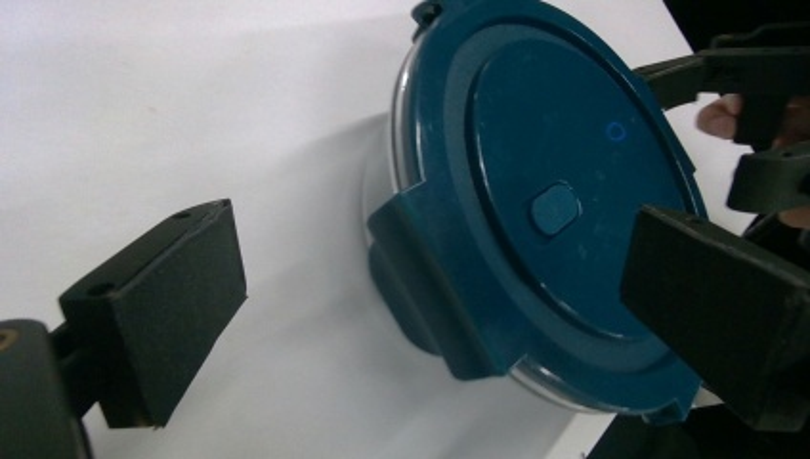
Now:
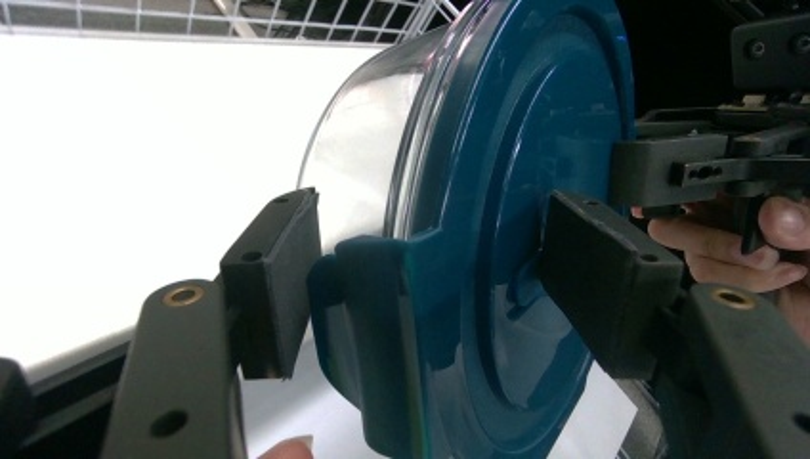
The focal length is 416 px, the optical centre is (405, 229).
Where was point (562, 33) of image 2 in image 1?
moved
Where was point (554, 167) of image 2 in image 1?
moved
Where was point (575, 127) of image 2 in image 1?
moved
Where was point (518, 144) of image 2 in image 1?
moved
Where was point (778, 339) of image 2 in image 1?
on the gripper
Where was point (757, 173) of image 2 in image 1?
moved
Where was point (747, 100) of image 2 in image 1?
moved
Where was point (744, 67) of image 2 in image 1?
moved
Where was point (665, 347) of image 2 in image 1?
on the gripper
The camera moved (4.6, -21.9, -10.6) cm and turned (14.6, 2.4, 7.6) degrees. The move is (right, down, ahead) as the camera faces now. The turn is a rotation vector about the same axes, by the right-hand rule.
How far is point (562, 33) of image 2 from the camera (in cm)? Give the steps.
In image 1: it moved, so can't triangulate
Depth by eye ~ 10.6 cm
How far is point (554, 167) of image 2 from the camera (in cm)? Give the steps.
In image 1: it moved, so can't triangulate
Depth by eye ~ 11.2 cm
